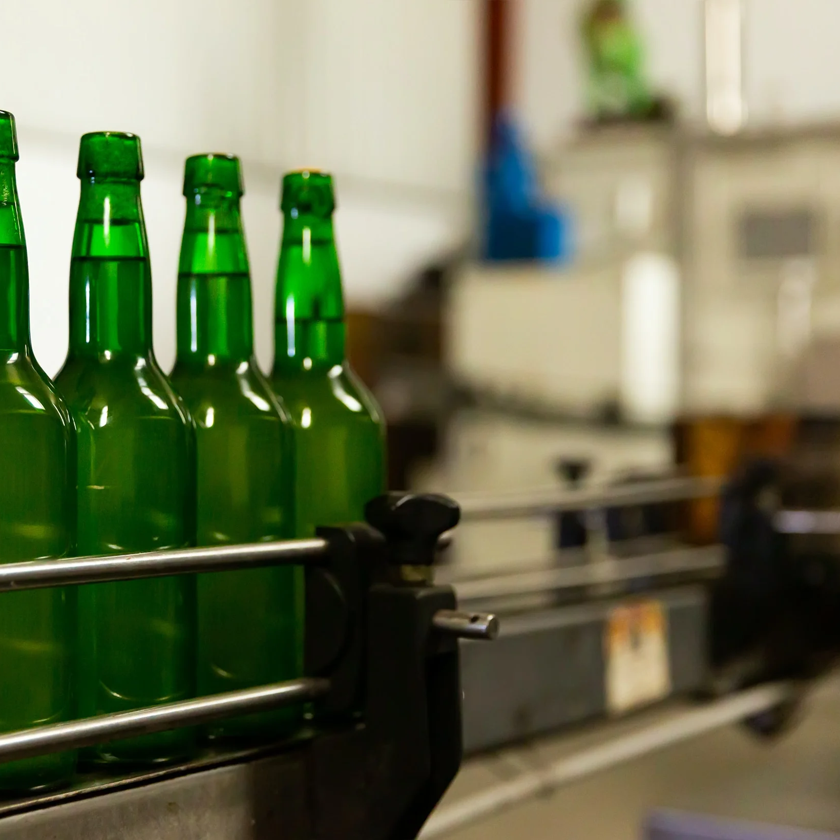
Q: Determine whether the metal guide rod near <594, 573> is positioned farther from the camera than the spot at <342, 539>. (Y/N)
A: Y.
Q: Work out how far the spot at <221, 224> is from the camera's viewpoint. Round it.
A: From where the picture was taken, the spot at <221, 224> is about 39 in away.
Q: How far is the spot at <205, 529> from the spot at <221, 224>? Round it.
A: A straight line from the spot at <205, 529> to the spot at <221, 224> would be 6 in long.
